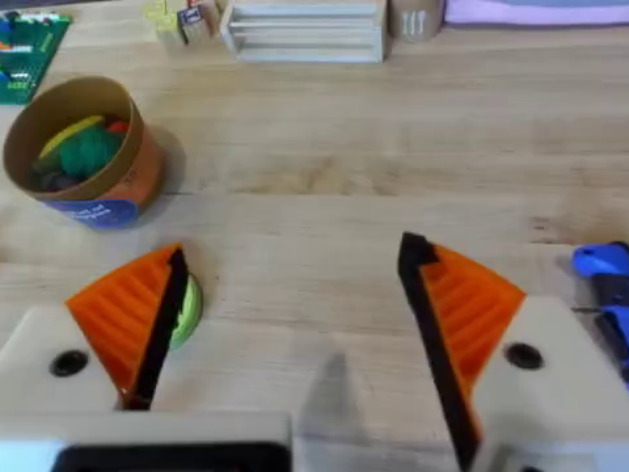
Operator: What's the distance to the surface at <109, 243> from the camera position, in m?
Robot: Depth: 0.511m.
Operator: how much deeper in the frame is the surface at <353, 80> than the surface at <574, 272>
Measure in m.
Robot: Roughly 0.126m.
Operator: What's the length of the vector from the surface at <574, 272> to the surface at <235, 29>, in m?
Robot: 0.445m or so.
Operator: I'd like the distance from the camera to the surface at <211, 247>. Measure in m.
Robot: The depth is 0.493m.
